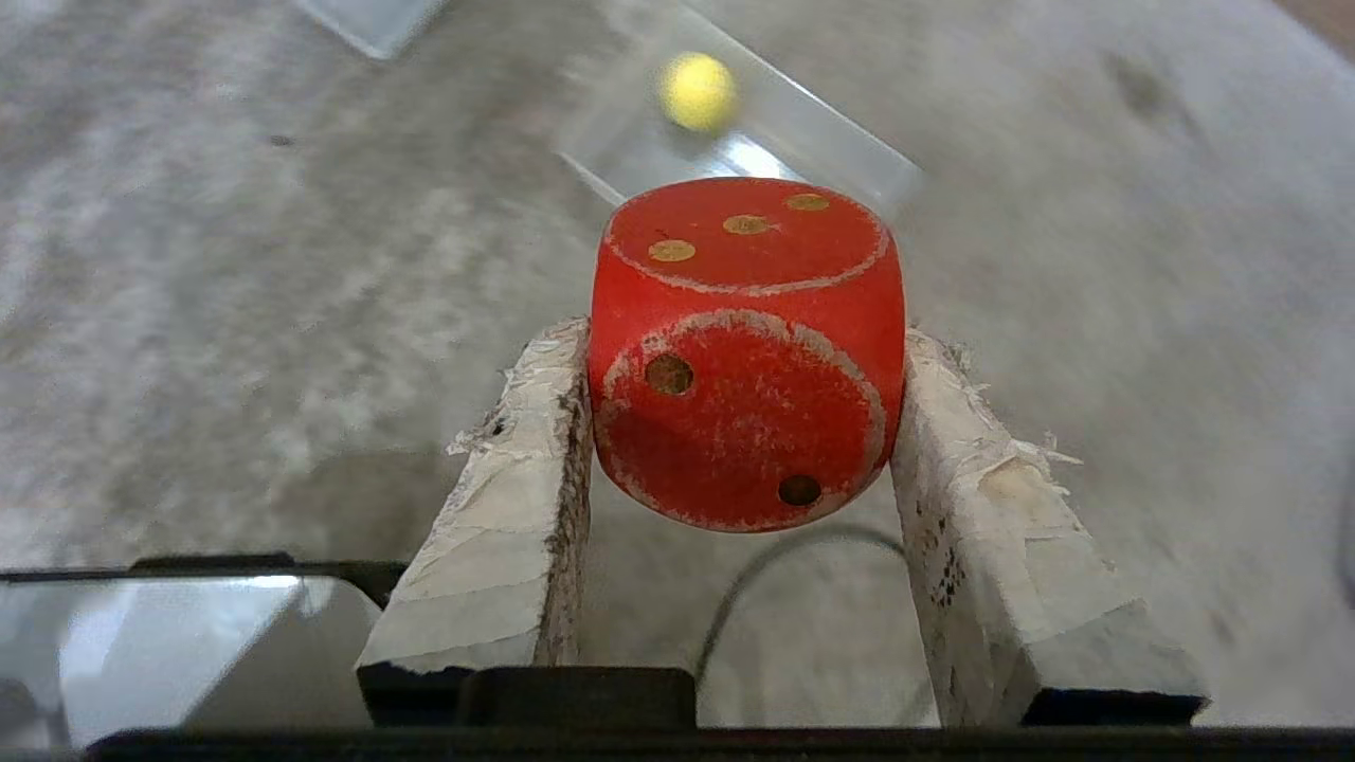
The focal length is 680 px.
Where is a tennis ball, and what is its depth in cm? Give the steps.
Pixel: (699, 93)
Edge pixels: (661, 86), (737, 99)
Span in pixels = √((737 - 661)² + (99 - 86)²) = 77 px
Real span ≈ 7.2 cm
Depth = focal length × real span / span in pixels = 680 × 7.2 / 77 = 63.6 cm
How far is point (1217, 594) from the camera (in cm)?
58.0
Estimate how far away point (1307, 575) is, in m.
0.58
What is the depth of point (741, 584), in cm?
60.3
